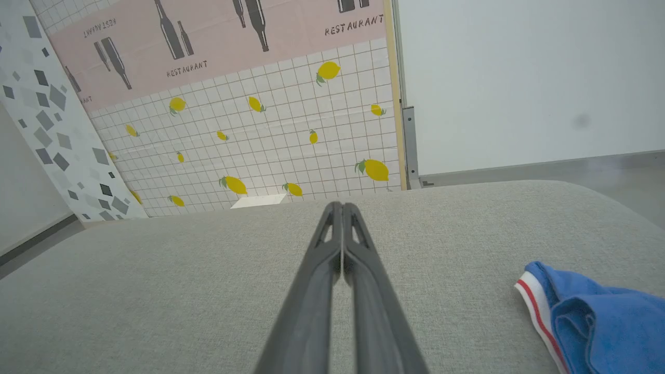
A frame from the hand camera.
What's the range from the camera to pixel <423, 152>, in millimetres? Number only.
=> 1029
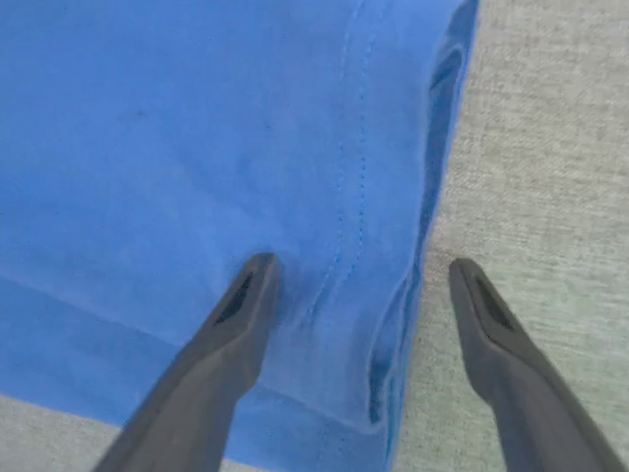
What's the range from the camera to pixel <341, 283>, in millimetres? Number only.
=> 107
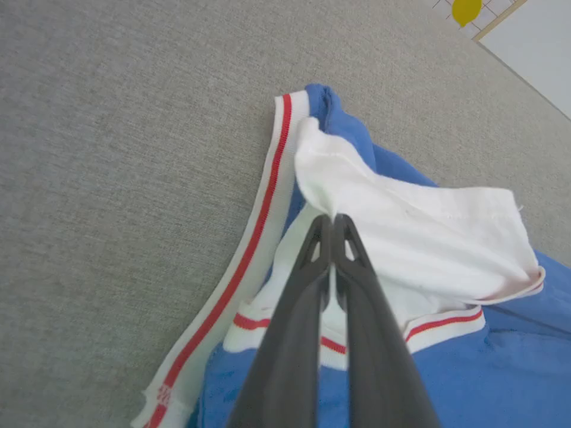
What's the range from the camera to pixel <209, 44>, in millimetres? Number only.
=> 175
